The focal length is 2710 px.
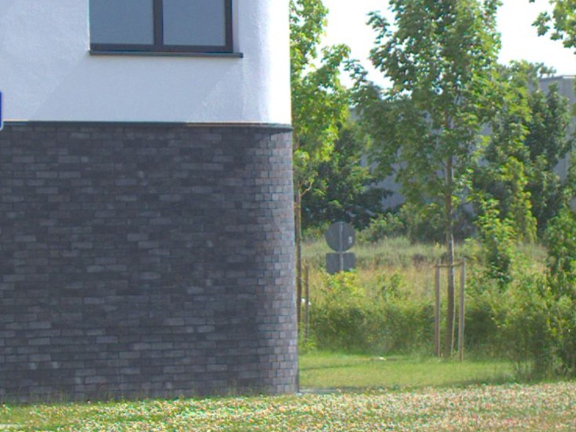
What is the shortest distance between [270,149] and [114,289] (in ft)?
7.56

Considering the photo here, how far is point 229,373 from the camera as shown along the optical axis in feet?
93.1

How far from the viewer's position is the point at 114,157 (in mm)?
27821

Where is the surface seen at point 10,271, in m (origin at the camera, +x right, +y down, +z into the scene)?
(-2.80, 0.56, 27.28)

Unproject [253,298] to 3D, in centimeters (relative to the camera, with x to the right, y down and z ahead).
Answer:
(-36, 86, 2848)

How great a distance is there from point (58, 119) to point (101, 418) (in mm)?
4293

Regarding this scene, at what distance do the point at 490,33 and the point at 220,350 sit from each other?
422 inches

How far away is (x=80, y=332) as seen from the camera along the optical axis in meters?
27.6

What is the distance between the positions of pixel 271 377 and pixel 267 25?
12.1ft

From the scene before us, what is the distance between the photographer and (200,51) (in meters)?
28.4

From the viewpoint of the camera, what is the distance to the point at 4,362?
2721cm

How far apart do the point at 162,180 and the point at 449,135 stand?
1011 centimetres

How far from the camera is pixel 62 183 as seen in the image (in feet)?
90.5

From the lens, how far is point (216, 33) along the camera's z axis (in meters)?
28.9

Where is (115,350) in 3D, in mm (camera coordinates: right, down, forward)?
(-1767, 1372, 27782)

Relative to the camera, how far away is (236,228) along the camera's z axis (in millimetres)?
28440

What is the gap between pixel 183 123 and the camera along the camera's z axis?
28154 millimetres

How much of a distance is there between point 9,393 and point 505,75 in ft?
44.6
